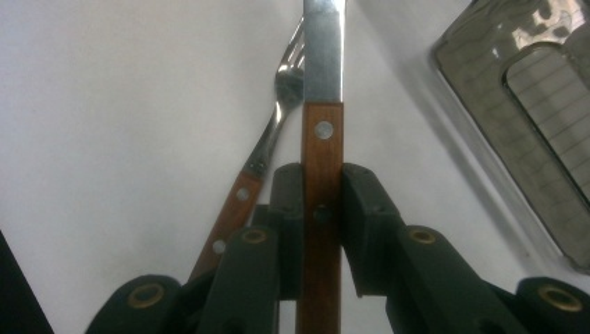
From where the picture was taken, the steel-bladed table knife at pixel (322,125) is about 83 millimeters away.
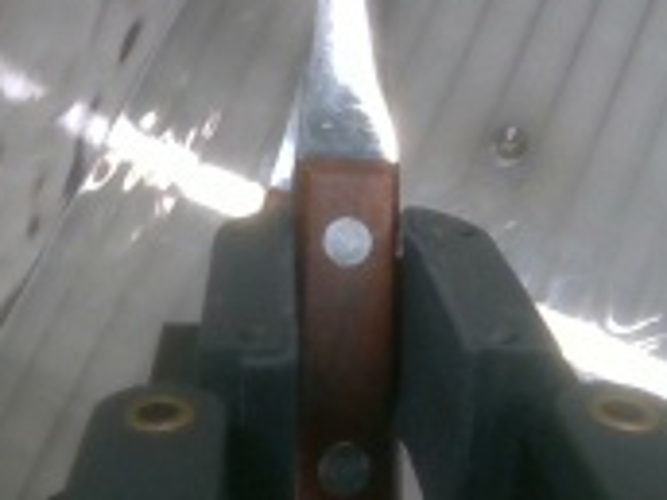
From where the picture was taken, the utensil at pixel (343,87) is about 93 millimeters away.
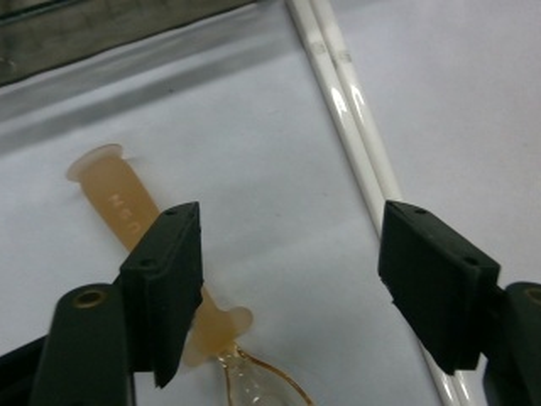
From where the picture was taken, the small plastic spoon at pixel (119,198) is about 119 millimeters away.
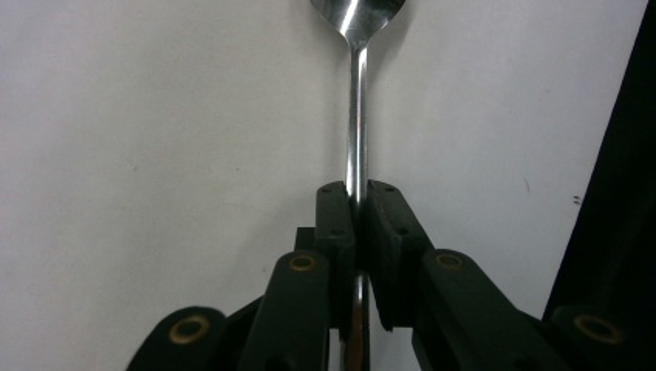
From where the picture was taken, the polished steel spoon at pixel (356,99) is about 91 millimeters away.
